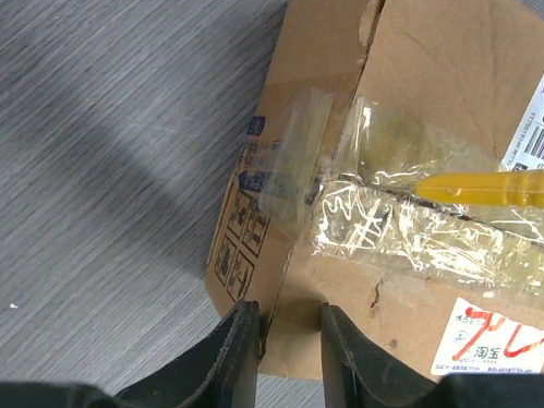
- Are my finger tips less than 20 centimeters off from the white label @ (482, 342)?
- Yep.
